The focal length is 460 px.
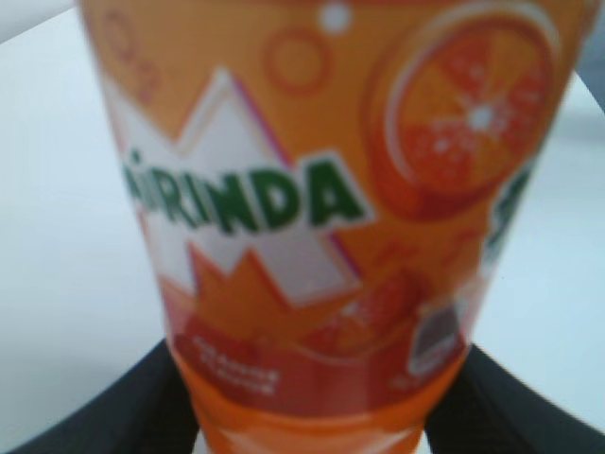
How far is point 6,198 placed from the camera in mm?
249

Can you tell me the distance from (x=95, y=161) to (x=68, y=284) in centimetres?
9.1

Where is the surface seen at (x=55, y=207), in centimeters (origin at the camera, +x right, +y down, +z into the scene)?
(-13.2, -0.3, 24.7)

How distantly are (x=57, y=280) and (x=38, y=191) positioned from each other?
66 mm

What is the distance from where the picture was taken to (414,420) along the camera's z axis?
0.088 metres

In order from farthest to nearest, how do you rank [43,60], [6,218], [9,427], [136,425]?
[43,60], [6,218], [9,427], [136,425]

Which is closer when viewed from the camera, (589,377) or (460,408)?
(460,408)

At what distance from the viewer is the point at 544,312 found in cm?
21.2

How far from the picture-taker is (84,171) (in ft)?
0.883

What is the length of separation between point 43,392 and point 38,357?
17 mm

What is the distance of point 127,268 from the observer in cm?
22.4

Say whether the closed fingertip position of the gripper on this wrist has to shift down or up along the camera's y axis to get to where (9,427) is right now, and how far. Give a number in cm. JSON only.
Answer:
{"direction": "down", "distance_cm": 4.4}

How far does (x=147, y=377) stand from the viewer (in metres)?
0.088

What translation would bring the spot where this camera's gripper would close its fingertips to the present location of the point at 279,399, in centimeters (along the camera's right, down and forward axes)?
(-0.6, -0.2, -4.5)

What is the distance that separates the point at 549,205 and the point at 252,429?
242mm

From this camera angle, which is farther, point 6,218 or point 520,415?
point 6,218

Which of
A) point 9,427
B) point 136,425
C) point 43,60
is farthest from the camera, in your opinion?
point 43,60

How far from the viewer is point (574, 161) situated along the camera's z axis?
11.96 inches

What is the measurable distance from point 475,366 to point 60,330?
174 millimetres

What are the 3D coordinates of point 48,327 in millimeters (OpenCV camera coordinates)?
(-108, 48, 198)

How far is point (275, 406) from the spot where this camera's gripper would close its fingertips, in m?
0.045

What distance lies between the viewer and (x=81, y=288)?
0.213 meters

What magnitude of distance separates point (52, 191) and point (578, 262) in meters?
0.279

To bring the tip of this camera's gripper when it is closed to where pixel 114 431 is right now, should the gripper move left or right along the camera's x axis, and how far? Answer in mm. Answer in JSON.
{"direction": "left", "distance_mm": 31}

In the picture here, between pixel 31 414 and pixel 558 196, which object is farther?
pixel 558 196

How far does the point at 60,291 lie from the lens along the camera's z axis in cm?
21.1

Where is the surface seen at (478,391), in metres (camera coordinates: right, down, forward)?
(0.031, 0.031, 0.083)
